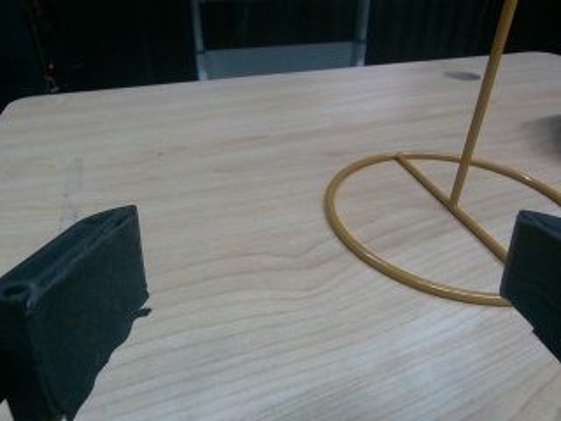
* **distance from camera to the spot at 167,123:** 14.6 in
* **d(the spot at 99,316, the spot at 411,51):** 103.3 in
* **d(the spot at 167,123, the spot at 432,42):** 95.9 in
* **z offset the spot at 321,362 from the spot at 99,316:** 3.2 in
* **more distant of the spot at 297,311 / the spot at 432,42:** the spot at 432,42
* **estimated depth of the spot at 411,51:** 92.2 in
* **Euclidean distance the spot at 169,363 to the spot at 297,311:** 2.3 in
